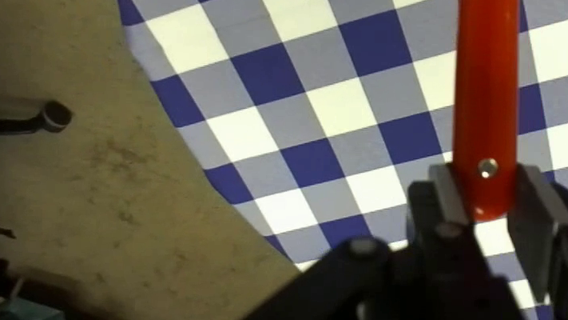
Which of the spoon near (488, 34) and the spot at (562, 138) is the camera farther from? The more distant is the spot at (562, 138).
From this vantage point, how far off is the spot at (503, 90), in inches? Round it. I'd say 5 inches.
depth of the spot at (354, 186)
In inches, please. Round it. About 19 inches from the camera.
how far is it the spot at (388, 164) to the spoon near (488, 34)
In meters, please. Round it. About 0.34 meters, straight-line.
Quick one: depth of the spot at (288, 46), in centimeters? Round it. About 41 centimeters.
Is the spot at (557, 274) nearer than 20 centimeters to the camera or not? yes
